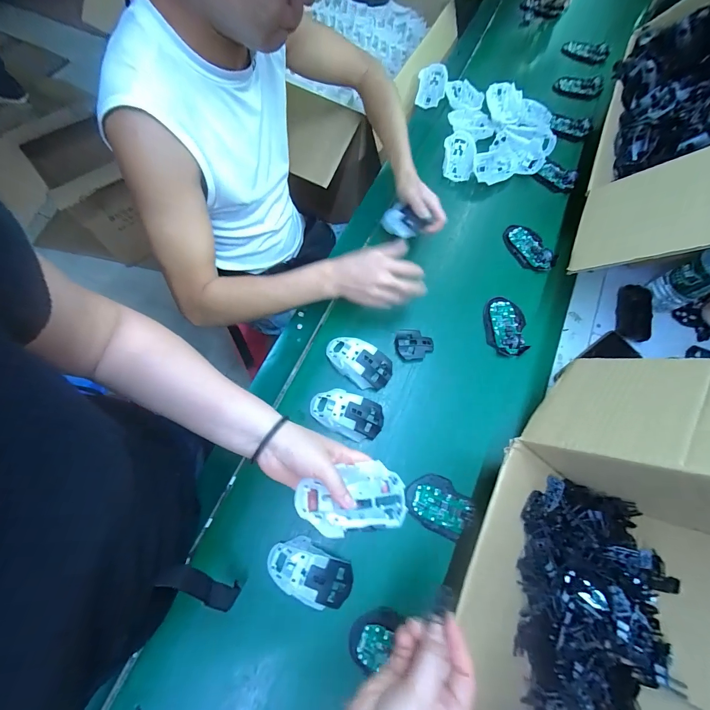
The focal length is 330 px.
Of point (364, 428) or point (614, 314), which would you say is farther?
point (614, 314)

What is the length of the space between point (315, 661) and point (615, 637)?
0.359 m

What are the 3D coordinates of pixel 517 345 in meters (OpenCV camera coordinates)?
(0.284, -0.016, 0.580)

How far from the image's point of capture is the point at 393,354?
0.579 metres

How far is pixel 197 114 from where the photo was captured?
0.451 metres

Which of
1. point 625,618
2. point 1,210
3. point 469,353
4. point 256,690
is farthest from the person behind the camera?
point 469,353

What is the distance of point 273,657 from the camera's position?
0.441m

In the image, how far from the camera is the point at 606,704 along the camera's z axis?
37.5 cm

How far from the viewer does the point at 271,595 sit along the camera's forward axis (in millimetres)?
474

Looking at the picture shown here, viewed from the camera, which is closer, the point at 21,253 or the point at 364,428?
the point at 21,253

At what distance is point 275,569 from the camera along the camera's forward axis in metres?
0.451

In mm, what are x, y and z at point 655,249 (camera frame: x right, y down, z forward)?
(391, -137, 432)

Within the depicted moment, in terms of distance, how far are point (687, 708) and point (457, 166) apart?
34.52 inches

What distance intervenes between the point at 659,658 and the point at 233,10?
0.858 m

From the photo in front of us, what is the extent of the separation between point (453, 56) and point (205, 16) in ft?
2.492

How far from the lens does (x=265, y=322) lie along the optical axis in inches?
30.75

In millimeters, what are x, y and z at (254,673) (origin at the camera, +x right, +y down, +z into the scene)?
(-129, 412, 430)

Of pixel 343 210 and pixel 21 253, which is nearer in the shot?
pixel 21 253

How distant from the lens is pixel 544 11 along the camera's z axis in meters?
0.951

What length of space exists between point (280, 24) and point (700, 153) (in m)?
0.574

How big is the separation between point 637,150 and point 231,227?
0.782 meters

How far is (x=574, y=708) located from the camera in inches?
15.31

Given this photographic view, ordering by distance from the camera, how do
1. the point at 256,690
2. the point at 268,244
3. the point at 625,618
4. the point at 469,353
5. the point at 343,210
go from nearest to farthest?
the point at 625,618, the point at 256,690, the point at 469,353, the point at 268,244, the point at 343,210
